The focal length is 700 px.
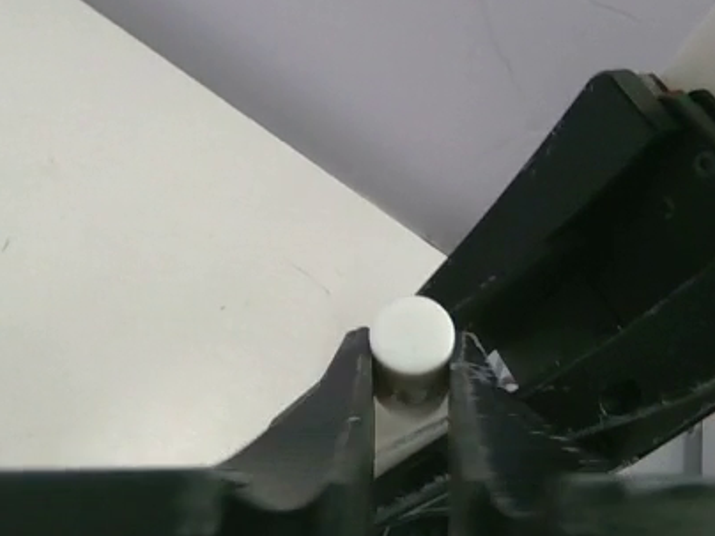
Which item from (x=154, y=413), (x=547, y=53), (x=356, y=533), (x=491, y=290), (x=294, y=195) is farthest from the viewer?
(x=294, y=195)

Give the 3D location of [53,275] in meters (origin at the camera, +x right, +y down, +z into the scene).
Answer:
(-0.242, 0.006, 0.579)

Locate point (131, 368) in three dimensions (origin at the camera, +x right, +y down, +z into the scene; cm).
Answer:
(-17.6, 7.9, 56.3)

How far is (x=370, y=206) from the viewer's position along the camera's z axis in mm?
779

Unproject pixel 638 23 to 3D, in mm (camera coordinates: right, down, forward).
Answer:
(252, -220, 601)

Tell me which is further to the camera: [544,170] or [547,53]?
[547,53]

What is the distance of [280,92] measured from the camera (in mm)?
795

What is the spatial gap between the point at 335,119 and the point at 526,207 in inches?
25.31

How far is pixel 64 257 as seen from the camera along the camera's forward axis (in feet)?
1.945

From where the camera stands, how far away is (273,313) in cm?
64.5

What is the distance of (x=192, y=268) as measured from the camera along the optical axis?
25.10 inches

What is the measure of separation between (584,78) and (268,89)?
35.3 centimetres

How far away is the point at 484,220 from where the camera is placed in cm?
17.5

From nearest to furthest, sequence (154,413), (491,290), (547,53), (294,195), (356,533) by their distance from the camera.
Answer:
(356,533), (491,290), (154,413), (547,53), (294,195)

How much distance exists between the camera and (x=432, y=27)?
680 millimetres

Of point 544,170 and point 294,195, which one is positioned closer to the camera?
point 544,170

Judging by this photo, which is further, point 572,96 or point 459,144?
point 459,144

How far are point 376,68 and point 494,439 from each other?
0.684 meters

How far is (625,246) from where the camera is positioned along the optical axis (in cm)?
17.2

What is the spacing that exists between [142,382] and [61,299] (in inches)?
3.67

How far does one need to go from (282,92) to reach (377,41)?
13.8 cm

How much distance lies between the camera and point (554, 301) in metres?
0.192

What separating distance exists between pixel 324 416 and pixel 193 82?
2.387ft
